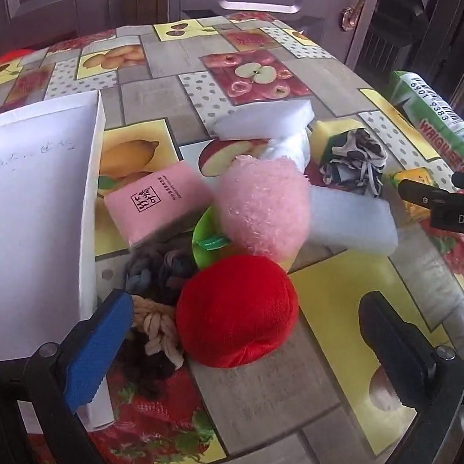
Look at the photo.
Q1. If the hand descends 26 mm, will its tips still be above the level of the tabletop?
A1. yep

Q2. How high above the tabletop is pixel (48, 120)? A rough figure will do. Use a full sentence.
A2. Pixel (48, 120) is 19 mm above the tabletop.

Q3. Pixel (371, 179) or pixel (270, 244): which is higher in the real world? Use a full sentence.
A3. The one that's higher is pixel (270, 244).

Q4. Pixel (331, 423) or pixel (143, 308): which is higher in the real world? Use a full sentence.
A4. Of pixel (331, 423) and pixel (143, 308), pixel (143, 308) is higher.

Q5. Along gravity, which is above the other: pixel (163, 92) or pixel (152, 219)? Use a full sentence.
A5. The one that's higher is pixel (152, 219).

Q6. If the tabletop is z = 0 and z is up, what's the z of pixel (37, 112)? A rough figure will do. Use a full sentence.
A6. Pixel (37, 112) is 33 mm above the tabletop.

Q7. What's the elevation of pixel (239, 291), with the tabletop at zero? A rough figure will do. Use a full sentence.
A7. Pixel (239, 291) is 64 mm above the tabletop.

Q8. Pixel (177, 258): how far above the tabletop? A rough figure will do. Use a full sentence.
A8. Measured up from the tabletop, pixel (177, 258) is at 38 mm.

